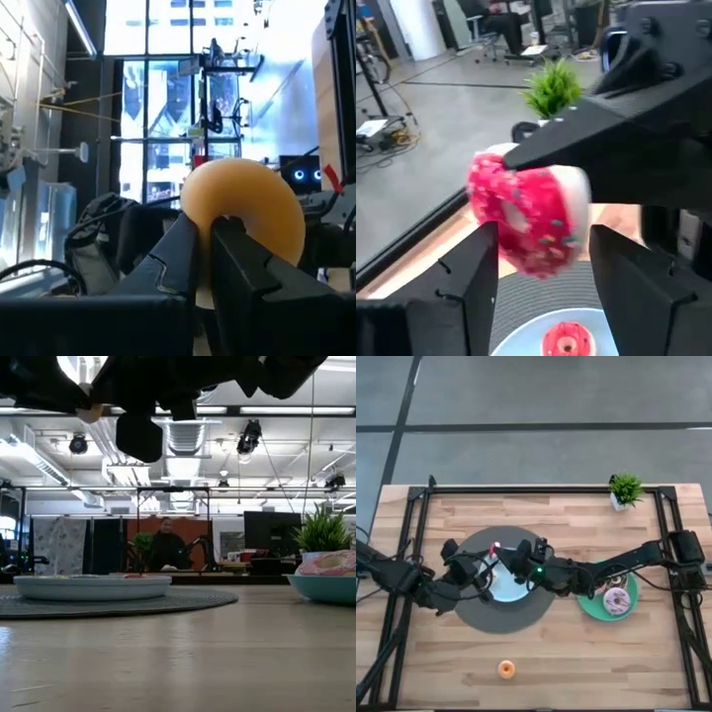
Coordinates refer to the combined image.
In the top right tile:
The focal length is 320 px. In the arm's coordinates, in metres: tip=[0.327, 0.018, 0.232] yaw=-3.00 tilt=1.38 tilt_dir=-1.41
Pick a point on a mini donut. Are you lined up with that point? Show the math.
Mini donut: at (526, 223)
Going straight down, the gripper lands at: (548, 237)
Gap right in the image ≈ -0.007 m
Gap up in the image ≈ -0.007 m (as if seen from straight overhead; perspective puts the point's pixel above the landing spot)
Image right, in the arm's axes = (cos(yaw), sin(yaw)) = (cos(-3.00), sin(-3.00)) = (-0.990, -0.141)
Image up, in the arm's axes = (-sin(yaw), cos(yaw)) = (0.141, -0.990)
Move = gap right × image right + gap up × image up = -0.007 × (-0.990, -0.141) + (-0.007) × (0.141, -0.990) = (0.006, 0.008) m
Goal = tip + move = (0.327, 0.018) + (0.006, 0.008) = (0.333, 0.026) m
Length of the move = √(0.006² + 0.008²) = 0.010 m
Lined up (within 0.02 m)? 0.010 < 0.02, so yes
